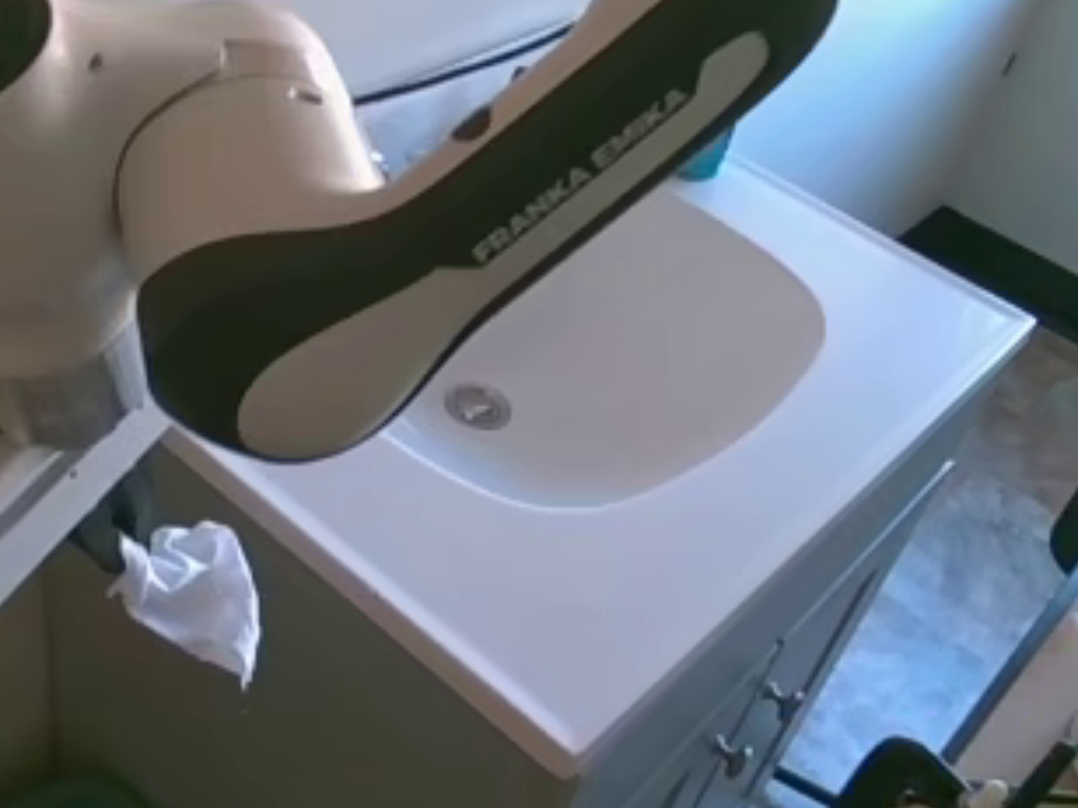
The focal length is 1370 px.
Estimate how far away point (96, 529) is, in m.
0.668
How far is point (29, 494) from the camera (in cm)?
59.4
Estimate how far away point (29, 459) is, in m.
0.575
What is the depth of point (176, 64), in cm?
47.3
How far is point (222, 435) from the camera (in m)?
0.453
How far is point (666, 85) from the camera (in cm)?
41.6
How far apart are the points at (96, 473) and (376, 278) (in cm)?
24.7
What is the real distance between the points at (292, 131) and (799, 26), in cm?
16.8
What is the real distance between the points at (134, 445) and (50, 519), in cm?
5.6
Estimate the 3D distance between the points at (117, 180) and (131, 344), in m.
0.080
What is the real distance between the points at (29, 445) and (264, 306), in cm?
18.9
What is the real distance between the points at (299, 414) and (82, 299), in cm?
11.6
